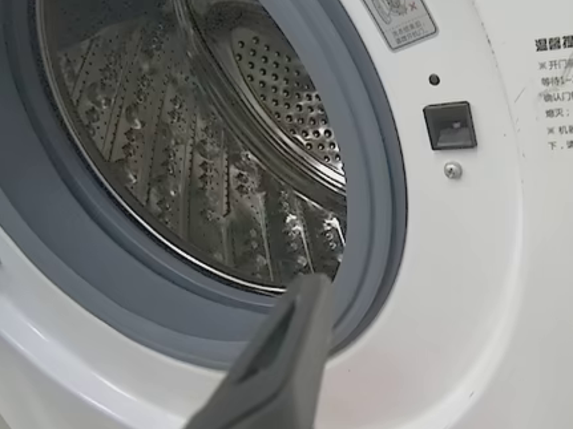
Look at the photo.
How much farther away does the spot at pixel (198, 344) sit than the spot at pixel (467, 272)? A rough figure will do. Use a full sentence. The spot at pixel (198, 344) is more remote from the camera than the spot at pixel (467, 272) by 15 centimeters.
Give me the range from the camera to the spot at pixel (251, 49). A rough figure will do. Use a full sentence. In camera coordinates, the spot at pixel (251, 49) has a depth of 67 centimeters.
is the camera less than 80 centimeters away from the spot at pixel (375, 315) yep
Compare the depth of the spot at pixel (484, 177) and the spot at pixel (133, 257). Which is farther? Use a full sentence. Looking at the spot at pixel (484, 177) and the spot at pixel (133, 257), the one further back is the spot at pixel (133, 257).
